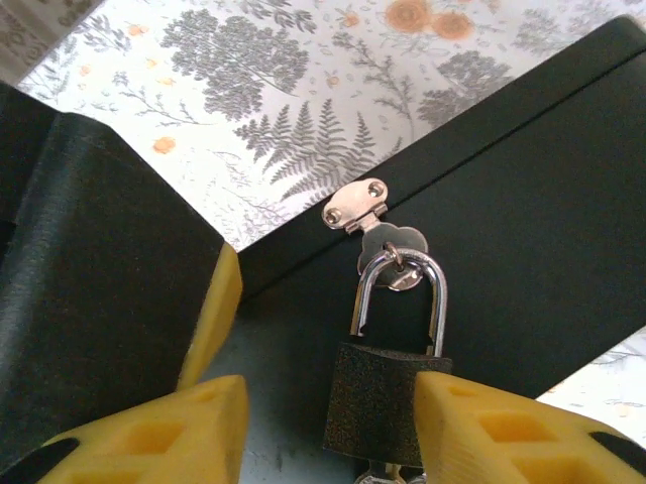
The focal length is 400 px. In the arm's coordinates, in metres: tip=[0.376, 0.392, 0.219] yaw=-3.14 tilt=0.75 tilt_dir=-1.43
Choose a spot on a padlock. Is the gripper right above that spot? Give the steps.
Padlock: at (370, 426)
Spot straight below the gripper: (335, 388)
Offset right in the image ≈ 0.009 m
Offset up in the image ≈ -0.009 m
Image right, in the arm's axes = (cos(yaw), sin(yaw)) = (cos(-3.14), sin(-3.14)) = (-1.000, -0.002)
Image up, in the arm's axes = (-sin(yaw), cos(yaw)) = (0.002, -1.000)
Move = offset right * image right + offset up * image up = 0.009 * (-1.000, -0.002) + (-0.009) * (0.002, -1.000) = (-0.009, 0.009) m
Goal = tip + move = (0.376, 0.392) + (-0.009, 0.009) = (0.367, 0.401) m
Length of the move = sqrt((-0.009)^2 + 0.009^2) = 0.013 m
Lined up (within 0.02 m)? 0.013 < 0.02, so yes
